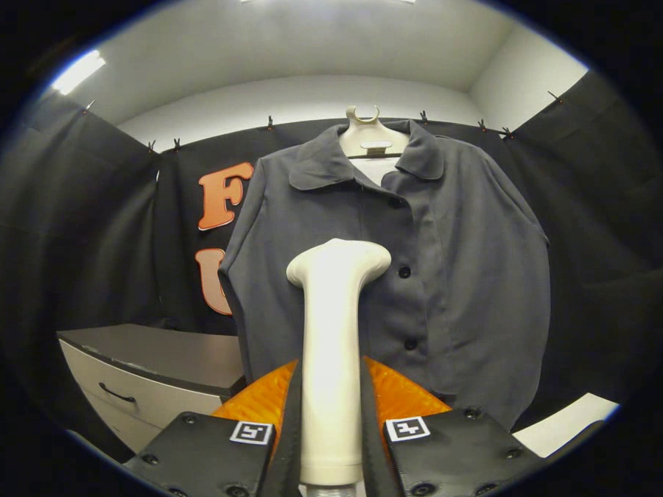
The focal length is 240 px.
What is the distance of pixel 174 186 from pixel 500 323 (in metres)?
1.38

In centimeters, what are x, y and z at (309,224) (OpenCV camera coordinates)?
(-2.7, -3.4, 30.2)

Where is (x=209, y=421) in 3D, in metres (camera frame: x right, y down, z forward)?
(-0.044, 0.070, 0.056)

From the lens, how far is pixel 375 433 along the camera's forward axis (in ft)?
0.19

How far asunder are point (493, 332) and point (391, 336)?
0.458 ft

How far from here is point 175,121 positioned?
4.885ft

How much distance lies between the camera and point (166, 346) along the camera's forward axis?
386mm

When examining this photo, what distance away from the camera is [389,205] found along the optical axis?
0.950ft

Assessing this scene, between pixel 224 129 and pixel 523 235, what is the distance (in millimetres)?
1858

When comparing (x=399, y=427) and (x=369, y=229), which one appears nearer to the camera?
(x=399, y=427)

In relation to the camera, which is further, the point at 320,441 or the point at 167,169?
the point at 167,169

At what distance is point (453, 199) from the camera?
299 mm

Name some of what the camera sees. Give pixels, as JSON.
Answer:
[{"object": "pale hanger", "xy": [367, 138]}]

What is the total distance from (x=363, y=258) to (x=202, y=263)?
0.96m

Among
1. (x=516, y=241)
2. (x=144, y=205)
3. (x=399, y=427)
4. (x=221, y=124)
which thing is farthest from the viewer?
(x=221, y=124)

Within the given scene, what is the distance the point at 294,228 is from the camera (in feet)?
0.99

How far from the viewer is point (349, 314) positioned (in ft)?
0.45

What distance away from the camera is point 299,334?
25.9 centimetres
